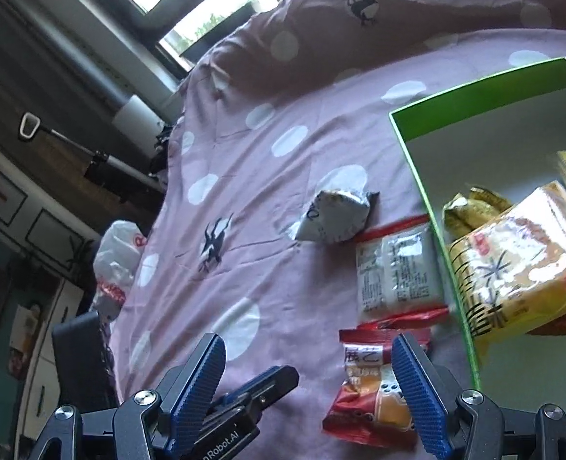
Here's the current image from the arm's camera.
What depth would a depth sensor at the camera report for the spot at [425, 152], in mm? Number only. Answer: 257
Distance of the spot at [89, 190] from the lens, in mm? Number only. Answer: 1731
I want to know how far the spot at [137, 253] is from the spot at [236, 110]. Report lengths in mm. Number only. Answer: 531
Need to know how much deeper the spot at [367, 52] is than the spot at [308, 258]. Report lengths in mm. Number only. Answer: 205
